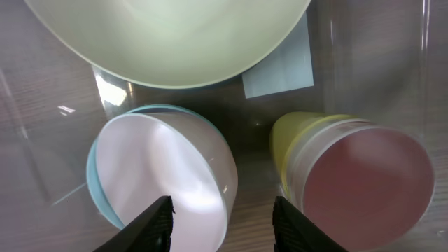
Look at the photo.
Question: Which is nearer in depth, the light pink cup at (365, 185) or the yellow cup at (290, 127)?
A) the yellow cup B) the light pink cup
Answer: B

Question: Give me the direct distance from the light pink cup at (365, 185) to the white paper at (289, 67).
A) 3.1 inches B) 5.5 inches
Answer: B

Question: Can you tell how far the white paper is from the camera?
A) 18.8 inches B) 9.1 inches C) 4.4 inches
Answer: B

